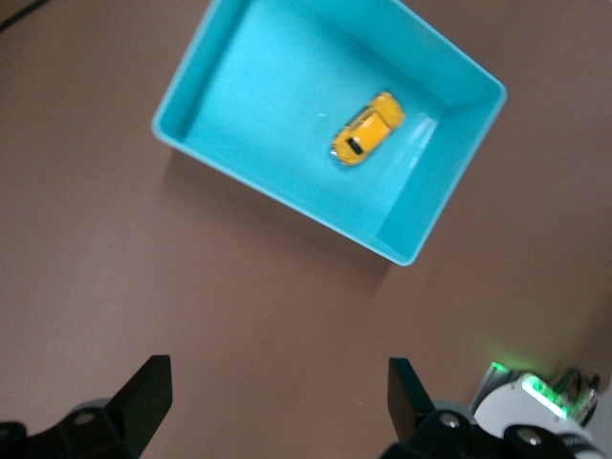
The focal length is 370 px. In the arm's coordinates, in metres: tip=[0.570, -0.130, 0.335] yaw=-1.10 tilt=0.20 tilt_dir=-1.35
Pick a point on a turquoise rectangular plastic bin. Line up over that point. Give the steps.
Turquoise rectangular plastic bin: at (274, 74)
Where the gripper would land: (247, 234)
Gap right in the picture ≈ 0.041 m
Gap up in the picture ≈ 0.205 m
Picture right, in the arm's axes = (cos(yaw), sin(yaw)) = (cos(-1.10), sin(-1.10)) = (0.454, -0.891)
Picture up, in the arm's axes = (-sin(yaw), cos(yaw)) = (0.891, 0.454)
Move = gap right * picture right + gap up * picture up = 0.041 * (0.454, -0.891) + 0.205 * (0.891, 0.454) = (0.201, 0.057) m
Goal = tip + move = (0.570, -0.130) + (0.201, 0.057) = (0.771, -0.073) m
Distance to move = sqrt(0.201^2 + 0.057^2) = 0.209 m
Lined up already (within 0.02 m)? 0.209 >= 0.02, so no
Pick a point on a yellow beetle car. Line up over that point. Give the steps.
Yellow beetle car: at (383, 115)
Where the gripper would land: (247, 234)
Gap right in the picture ≈ 0.182 m
Gap up in the picture ≈ 0.154 m
Picture right, in the arm's axes = (cos(yaw), sin(yaw)) = (cos(-1.10), sin(-1.10)) = (0.454, -0.891)
Picture up, in the arm's axes = (-sin(yaw), cos(yaw)) = (0.891, 0.454)
Move = gap right * picture right + gap up * picture up = 0.182 * (0.454, -0.891) + 0.154 * (0.891, 0.454) = (0.220, -0.092) m
Goal = tip + move = (0.570, -0.130) + (0.220, -0.092) = (0.790, -0.222) m
Distance to move = sqrt(0.220^2 + (-0.092)^2) = 0.238 m
Lined up already (within 0.02 m)? 0.238 >= 0.02, so no
